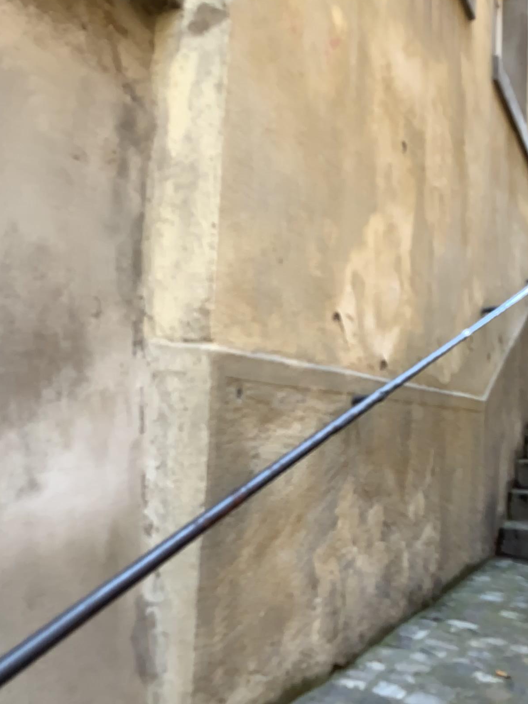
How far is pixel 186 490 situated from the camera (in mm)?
1286

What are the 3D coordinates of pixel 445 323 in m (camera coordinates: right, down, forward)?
(0.76, -0.12, 2.90)

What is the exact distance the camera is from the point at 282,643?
153 centimetres

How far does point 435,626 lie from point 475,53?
2723mm

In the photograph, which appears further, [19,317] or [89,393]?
[89,393]

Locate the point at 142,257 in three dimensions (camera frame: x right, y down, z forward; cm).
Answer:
(-24, -19, 141)

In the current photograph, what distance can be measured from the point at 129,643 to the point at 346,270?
3.69 feet

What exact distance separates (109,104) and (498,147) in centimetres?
326

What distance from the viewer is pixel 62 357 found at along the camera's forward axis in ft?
3.99

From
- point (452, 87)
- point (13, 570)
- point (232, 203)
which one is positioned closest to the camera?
point (13, 570)

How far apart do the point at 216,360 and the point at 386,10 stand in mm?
1585

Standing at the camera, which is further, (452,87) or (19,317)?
(452,87)

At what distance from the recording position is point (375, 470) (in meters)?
2.06

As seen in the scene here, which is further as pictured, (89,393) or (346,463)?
(346,463)

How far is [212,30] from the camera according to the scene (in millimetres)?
1450

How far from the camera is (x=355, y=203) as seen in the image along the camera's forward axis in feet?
6.63

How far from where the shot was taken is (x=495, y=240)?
3912mm

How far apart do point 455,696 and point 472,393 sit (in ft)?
6.14

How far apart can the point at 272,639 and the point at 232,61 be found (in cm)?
123

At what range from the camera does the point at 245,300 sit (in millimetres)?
1463

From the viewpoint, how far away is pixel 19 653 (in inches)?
33.0

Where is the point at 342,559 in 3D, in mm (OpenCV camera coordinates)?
(208, 550, 1828)

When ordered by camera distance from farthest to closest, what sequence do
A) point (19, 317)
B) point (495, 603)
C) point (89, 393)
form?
point (495, 603) → point (89, 393) → point (19, 317)
